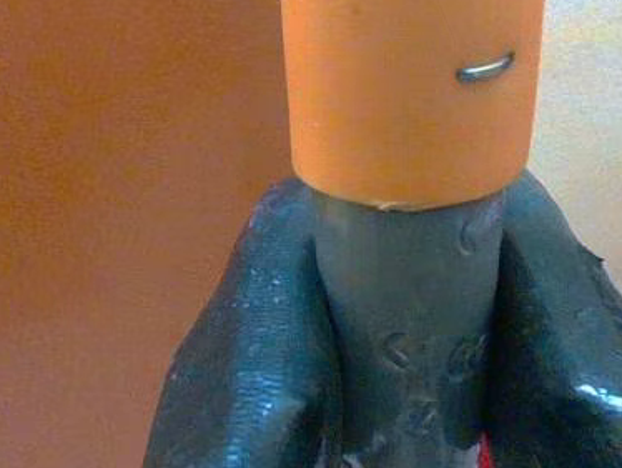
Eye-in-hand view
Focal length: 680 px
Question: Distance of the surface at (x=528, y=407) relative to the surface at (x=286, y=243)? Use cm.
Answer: Straight-line distance, the surface at (x=286, y=243) to the surface at (x=528, y=407): 2.9 centimetres.

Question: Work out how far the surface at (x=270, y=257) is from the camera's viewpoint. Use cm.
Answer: The z-distance from the camera to the surface at (x=270, y=257) is 7.1 centimetres.

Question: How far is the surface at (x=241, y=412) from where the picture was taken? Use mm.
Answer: From the viewpoint of this photo, the surface at (x=241, y=412) is 60 millimetres away.

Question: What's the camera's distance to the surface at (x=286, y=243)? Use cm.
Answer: Seen from the camera, the surface at (x=286, y=243) lies at a depth of 7.2 centimetres.

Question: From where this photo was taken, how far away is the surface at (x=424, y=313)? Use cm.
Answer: The distance from the camera to the surface at (x=424, y=313) is 6.7 centimetres.

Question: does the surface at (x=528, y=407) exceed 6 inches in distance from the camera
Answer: No

